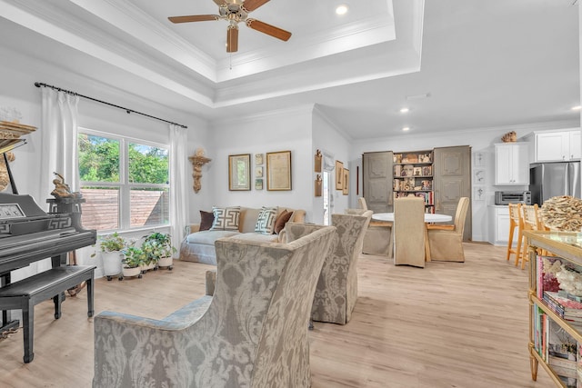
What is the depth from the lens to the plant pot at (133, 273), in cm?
354.5
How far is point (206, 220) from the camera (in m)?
4.73
